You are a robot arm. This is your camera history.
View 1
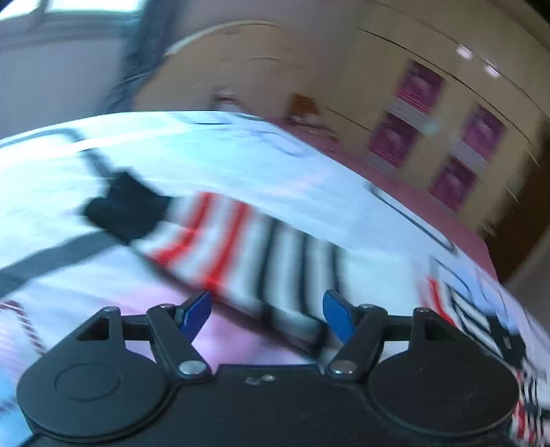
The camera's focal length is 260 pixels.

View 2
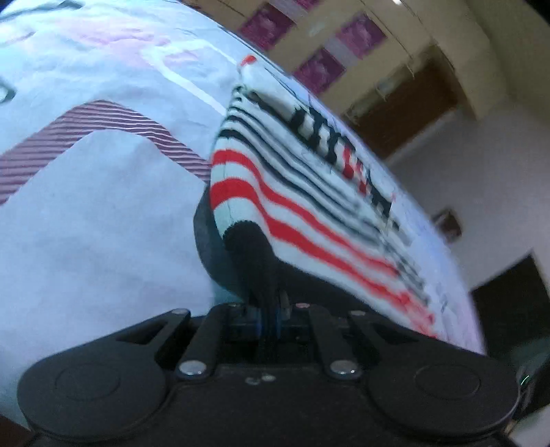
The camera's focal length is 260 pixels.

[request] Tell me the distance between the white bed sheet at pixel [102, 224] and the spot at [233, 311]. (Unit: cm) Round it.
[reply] 7
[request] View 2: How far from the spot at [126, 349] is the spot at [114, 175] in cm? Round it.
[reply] 9
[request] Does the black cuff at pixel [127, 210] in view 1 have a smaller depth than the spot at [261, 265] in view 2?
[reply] No
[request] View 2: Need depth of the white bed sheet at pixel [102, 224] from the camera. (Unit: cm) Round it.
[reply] 10
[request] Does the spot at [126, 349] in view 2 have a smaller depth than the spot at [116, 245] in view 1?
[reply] Yes
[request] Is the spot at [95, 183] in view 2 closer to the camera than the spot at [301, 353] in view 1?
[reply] Yes
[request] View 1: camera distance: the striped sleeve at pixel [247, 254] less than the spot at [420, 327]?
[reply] No
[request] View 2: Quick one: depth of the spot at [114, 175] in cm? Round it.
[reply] 11
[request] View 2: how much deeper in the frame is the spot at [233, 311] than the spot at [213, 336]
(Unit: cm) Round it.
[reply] 3
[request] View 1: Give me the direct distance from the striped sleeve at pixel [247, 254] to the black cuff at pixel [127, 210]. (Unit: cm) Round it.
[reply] 11
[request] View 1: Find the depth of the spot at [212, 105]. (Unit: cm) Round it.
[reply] 103
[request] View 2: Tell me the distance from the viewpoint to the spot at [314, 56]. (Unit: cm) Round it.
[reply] 213
